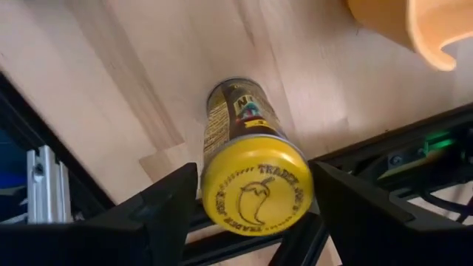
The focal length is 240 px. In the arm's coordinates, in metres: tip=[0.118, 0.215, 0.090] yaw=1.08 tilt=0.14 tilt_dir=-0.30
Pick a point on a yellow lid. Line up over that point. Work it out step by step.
Yellow lid: at (254, 196)
Going straight down, the gripper lands at: (258, 173)
Error right in the image ≈ -0.003 m
Error up in the image ≈ 0.001 m
Image right, in the arm's axes = (cos(yaw), sin(yaw)) = (cos(1.08), sin(1.08)) = (0.471, 0.882)
Image up, in the arm's axes = (-sin(yaw), cos(yaw)) = (-0.882, 0.471)
Move = error right × image right + error up × image up = -0.003 × (0.471, 0.882) + 0.001 × (-0.882, 0.471) = (-0.002, -0.002) m
New position = tip + move = (0.118, 0.215) + (-0.002, -0.002) = (0.116, 0.213) m
Distance to move = √((-0.002)² + (-0.002)²) = 0.003 m
Lined up already (within 0.02 m)? 0.003 < 0.02, so yes
